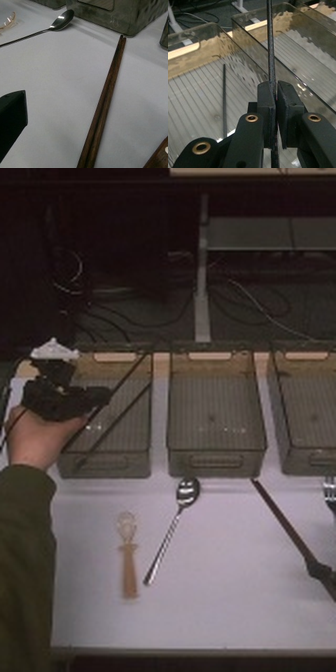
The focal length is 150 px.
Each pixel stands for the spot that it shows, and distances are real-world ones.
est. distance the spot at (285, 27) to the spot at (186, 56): 25.2 centimeters
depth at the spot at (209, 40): 29.0 centimeters
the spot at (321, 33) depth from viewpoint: 31.3 centimeters
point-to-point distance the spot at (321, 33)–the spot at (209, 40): 23.0 centimeters
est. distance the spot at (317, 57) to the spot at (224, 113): 24.6 centimeters
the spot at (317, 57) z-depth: 34.5 centimeters
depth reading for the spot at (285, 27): 39.1 centimeters
